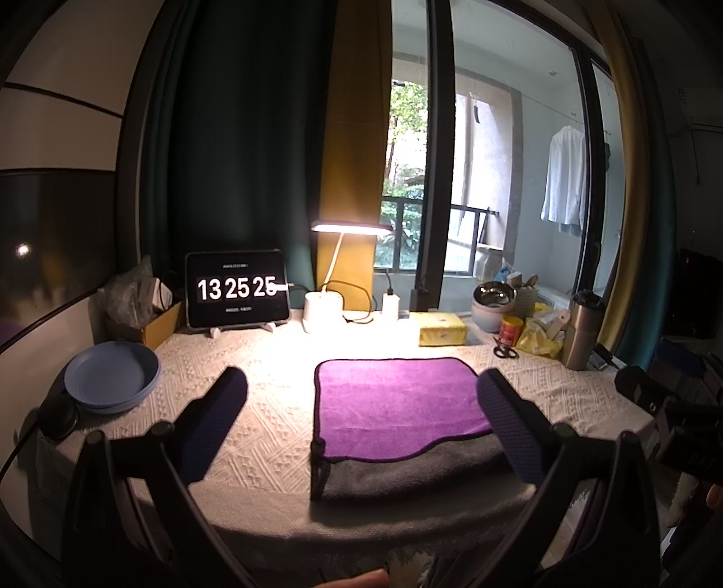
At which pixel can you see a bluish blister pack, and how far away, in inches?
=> I can't spot any bluish blister pack.
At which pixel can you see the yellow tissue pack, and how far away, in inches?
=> <440, 329>, 23.7 inches
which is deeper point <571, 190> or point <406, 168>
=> Point <406, 168>
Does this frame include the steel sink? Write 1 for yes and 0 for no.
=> 0
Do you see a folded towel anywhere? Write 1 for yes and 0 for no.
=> 1
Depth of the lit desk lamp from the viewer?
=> 26.1 inches
